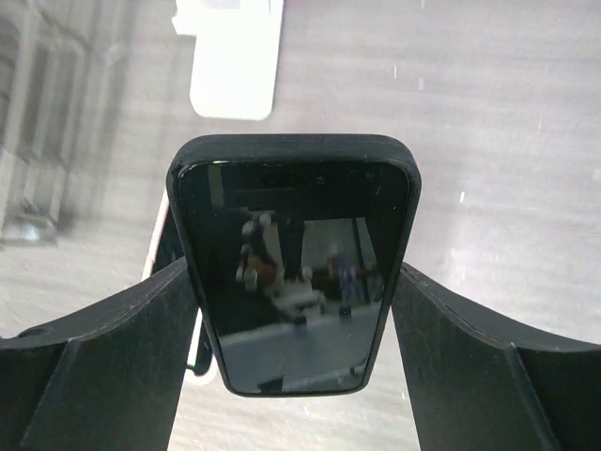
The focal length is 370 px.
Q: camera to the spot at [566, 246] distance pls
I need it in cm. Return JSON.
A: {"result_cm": 26.7}
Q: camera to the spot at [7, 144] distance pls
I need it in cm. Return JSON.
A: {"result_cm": 32.6}
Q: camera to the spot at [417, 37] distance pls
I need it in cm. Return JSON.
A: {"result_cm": 28.4}
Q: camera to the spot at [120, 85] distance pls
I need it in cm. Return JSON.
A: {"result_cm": 31.5}
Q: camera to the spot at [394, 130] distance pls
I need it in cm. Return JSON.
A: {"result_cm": 28.5}
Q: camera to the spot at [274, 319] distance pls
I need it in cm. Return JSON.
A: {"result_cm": 13.4}
